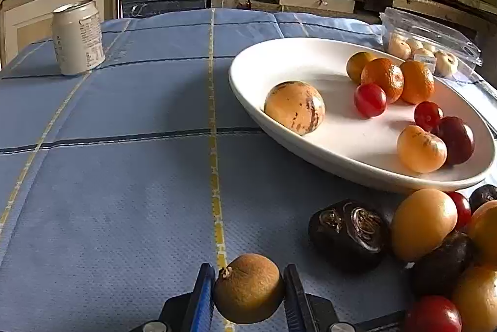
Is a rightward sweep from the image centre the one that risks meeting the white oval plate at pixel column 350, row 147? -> Yes.
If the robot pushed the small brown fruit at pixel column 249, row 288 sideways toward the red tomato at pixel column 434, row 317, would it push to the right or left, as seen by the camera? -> Right.
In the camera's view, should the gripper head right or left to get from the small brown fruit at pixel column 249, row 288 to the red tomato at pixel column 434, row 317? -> Right.
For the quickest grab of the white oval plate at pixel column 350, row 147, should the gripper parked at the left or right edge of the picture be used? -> Right.
